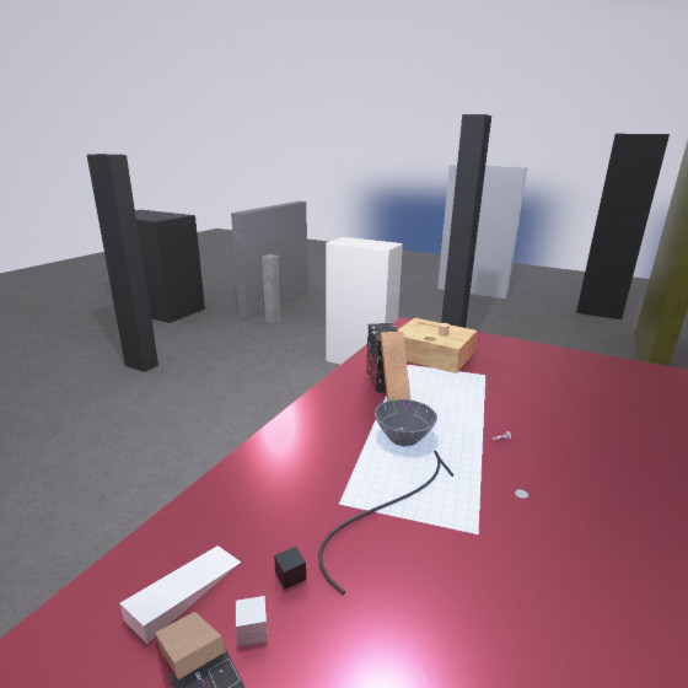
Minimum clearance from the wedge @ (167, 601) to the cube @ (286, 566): 0.051 m
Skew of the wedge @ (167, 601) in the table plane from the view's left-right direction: 54°
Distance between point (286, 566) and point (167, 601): 0.144 m
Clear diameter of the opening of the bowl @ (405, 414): 0.112 m
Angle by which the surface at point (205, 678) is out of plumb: 90°
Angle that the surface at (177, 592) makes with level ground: 12°
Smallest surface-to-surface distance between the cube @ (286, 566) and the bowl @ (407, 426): 0.291 m
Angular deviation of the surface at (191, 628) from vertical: 55°
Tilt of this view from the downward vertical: 67°
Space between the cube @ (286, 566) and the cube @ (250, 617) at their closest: 0.040 m
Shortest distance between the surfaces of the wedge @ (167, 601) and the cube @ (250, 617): 0.061 m
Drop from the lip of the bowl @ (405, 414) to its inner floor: 0.047 m
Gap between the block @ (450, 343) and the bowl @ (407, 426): 0.267 m
